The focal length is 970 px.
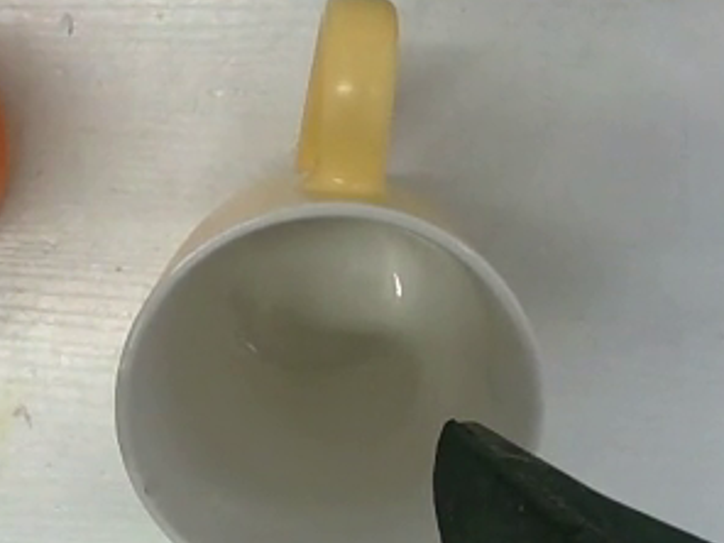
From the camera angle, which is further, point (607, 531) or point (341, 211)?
point (341, 211)

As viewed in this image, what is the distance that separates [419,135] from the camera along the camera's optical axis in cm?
27.2

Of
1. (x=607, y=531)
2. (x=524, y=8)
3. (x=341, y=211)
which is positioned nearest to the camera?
(x=607, y=531)

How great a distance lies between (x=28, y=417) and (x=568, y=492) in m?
0.212

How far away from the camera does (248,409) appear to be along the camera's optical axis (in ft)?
0.827

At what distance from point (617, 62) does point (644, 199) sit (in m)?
0.038

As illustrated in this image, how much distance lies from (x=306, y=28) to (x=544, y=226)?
8.6cm

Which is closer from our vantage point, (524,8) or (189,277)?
(189,277)

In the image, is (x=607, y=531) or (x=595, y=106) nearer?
(x=607, y=531)

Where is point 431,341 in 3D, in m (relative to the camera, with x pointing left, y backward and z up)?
(-0.018, -0.272, -0.019)

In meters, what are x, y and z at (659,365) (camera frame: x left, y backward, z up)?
(-0.084, -0.292, -0.027)

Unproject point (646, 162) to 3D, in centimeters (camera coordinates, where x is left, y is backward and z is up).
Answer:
(-7.6, -27.9, 2.9)

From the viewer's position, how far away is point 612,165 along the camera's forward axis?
0.278 metres

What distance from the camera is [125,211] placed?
0.889 ft

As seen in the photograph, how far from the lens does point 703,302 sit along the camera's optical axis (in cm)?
28.9

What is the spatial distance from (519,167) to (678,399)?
3.30 inches

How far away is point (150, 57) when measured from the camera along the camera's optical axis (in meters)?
0.262

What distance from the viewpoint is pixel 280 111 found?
0.879 feet

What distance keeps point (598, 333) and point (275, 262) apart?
0.095m

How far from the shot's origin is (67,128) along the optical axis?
264 millimetres

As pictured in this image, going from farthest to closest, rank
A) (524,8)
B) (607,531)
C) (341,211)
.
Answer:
1. (524,8)
2. (341,211)
3. (607,531)

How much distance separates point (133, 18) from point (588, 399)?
17.0cm

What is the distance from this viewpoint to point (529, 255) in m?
0.282
